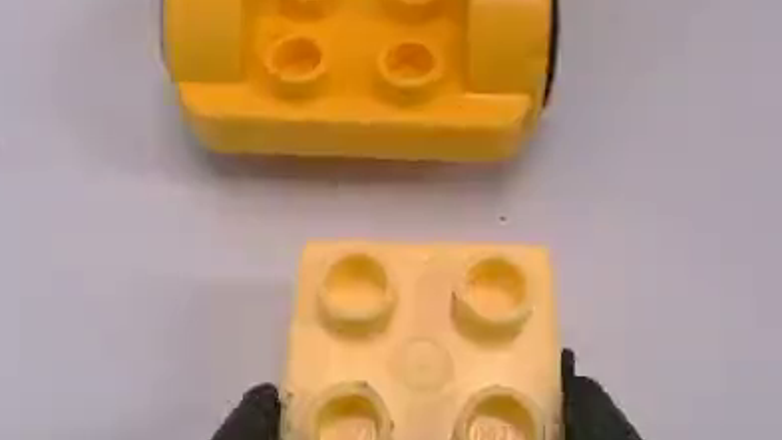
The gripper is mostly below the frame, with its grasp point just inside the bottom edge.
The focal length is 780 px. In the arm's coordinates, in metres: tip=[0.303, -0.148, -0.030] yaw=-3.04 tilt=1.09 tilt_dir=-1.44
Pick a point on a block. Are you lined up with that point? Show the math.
Block: pixel (337, 28)
Spot straight below the gripper: (423, 427)
Error right in the image ~ -0.011 m
Error up in the image ~ 0.055 m
Image right, in the arm's axes = (cos(yaw), sin(yaw)) = (cos(-3.04), sin(-3.04)) = (-0.995, -0.101)
Image up, in the arm's axes = (-sin(yaw), cos(yaw)) = (0.101, -0.995)
Move = error right * image right + error up * image up = -0.011 * (-0.995, -0.101) + 0.055 * (0.101, -0.995) = (0.017, -0.054) m
New position = tip + move = (0.303, -0.148) + (0.017, -0.054) = (0.320, -0.202) m
Length of the move = sqrt(0.017**2 + (-0.054)**2) = 0.057 m
Lined up (within 0.02 m)? 0.057 >= 0.02, so no
